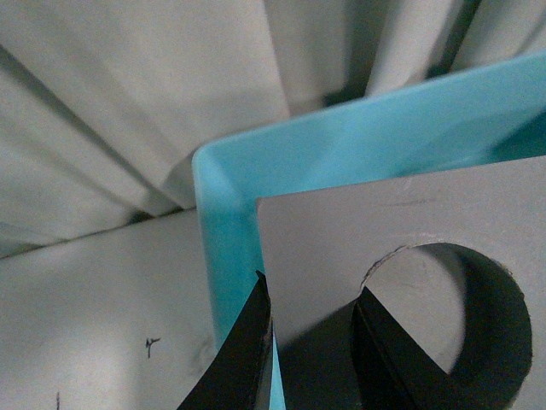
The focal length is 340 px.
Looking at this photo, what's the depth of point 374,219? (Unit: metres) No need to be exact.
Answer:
0.09 meters.
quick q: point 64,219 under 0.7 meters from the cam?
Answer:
Yep.
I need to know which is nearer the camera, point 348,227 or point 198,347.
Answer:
Point 348,227.
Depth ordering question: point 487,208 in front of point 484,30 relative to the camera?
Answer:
Yep.
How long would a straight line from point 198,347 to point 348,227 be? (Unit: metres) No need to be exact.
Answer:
0.22 meters.
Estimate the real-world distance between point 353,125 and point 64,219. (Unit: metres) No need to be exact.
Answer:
0.25 meters.
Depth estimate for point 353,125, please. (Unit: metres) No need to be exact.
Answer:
0.23 meters.
